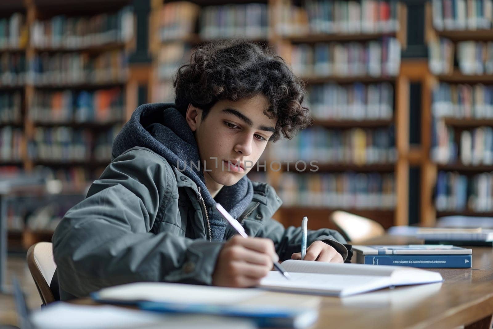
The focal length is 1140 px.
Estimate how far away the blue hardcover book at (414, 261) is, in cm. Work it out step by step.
Endpoints: (360, 261), (472, 261)
Real span ≈ 33.8 cm
Span in pixels = 472 − 360 = 112 px
Distance = focal length × real span ÷ span in pixels = 1140 × 33.8 ÷ 112 = 344.0 cm
